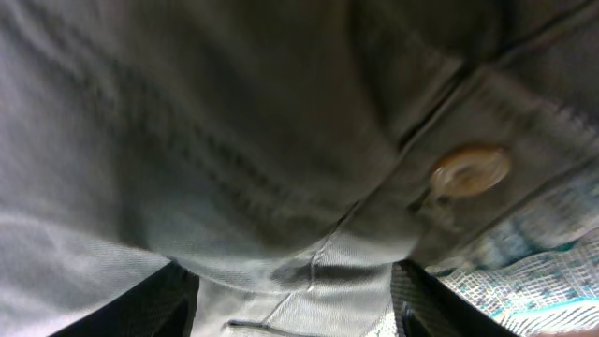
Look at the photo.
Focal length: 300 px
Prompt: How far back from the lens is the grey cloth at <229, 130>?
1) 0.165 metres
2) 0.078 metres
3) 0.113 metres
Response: 2

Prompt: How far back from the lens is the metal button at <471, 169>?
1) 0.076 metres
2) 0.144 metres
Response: 1

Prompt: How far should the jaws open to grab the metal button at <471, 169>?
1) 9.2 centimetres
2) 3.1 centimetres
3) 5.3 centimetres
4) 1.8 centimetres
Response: 4

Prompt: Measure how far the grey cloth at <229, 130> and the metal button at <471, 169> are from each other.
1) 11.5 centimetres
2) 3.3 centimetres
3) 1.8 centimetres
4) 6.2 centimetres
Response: 4

